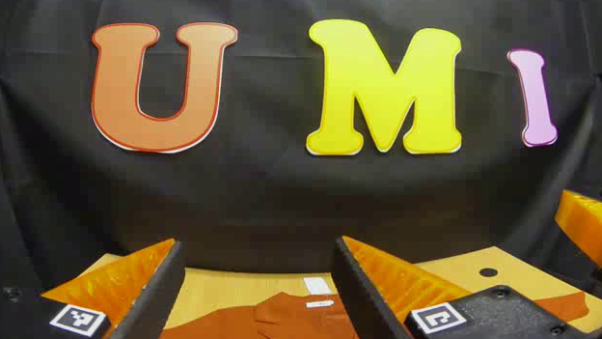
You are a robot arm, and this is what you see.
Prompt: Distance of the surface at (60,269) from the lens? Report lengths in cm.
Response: approx. 56.3cm

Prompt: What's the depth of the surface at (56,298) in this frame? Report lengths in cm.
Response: approx. 7.1cm

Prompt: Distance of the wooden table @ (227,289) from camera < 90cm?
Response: yep

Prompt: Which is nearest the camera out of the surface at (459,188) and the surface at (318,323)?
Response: the surface at (318,323)

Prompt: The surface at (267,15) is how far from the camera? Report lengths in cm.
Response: approx. 51.8cm

